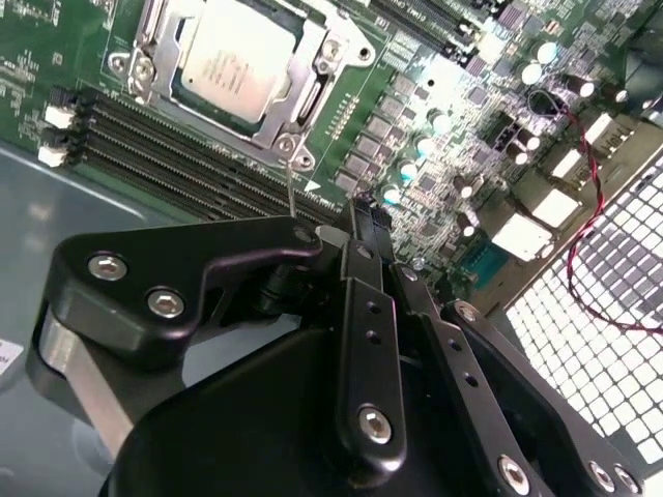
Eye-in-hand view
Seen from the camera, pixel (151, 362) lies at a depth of 2.7 in.
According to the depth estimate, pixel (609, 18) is 6.6 in from the camera.
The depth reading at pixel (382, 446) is 2.4 in.
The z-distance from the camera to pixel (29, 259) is 6.3 in.
